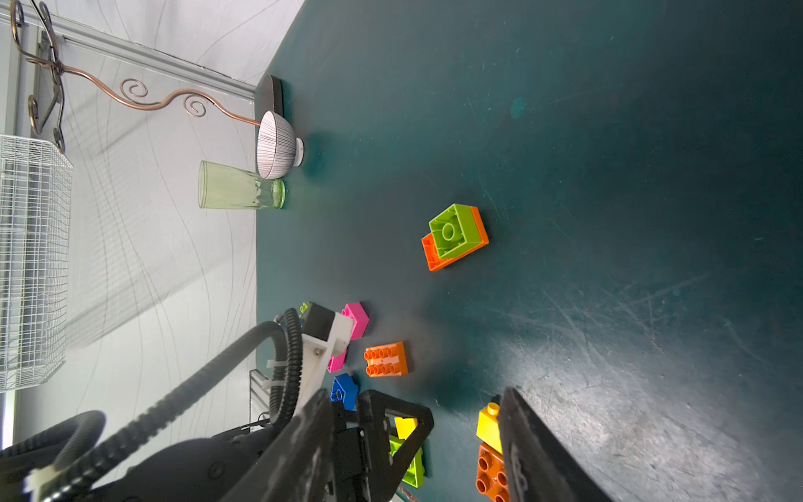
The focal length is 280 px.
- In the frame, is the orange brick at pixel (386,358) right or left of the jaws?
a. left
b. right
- a
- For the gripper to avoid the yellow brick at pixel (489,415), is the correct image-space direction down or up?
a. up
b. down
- a
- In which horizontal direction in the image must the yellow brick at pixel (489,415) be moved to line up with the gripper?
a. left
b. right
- a
